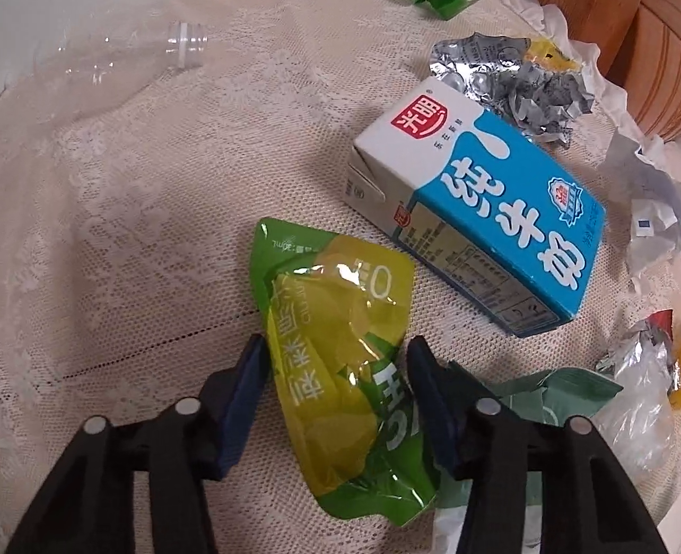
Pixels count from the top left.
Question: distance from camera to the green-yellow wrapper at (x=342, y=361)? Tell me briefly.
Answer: From the lens, the green-yellow wrapper at (x=342, y=361) is about 0.102 metres away.

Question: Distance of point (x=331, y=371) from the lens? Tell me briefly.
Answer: From the lens, point (x=331, y=371) is about 0.100 metres away.

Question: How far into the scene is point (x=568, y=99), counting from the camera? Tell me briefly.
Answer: Seen from the camera, point (x=568, y=99) lies at a depth of 0.136 metres.

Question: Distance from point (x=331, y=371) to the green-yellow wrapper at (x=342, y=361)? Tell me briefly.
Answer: The actual distance between the green-yellow wrapper at (x=342, y=361) and point (x=331, y=371) is close to 0.005 metres.

